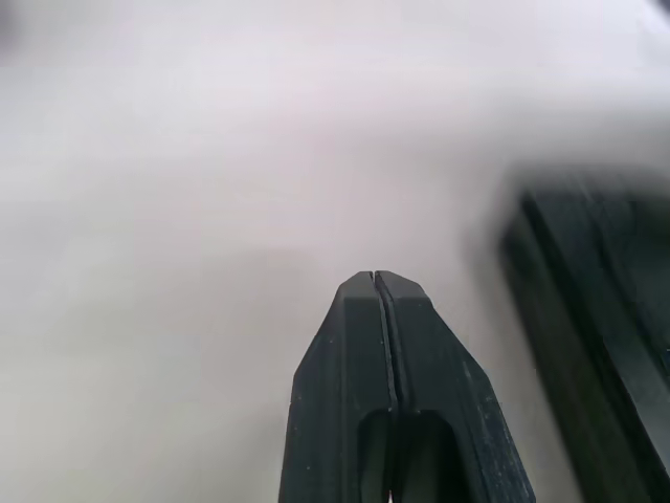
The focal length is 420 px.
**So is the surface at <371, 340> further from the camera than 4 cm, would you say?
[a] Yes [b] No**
[a] Yes

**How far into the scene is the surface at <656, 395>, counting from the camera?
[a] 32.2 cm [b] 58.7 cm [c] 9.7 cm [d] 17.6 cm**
[c] 9.7 cm

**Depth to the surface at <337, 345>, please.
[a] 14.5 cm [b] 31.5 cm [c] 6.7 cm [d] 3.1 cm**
[c] 6.7 cm

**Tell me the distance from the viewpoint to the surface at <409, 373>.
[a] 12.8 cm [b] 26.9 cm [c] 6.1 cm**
[c] 6.1 cm

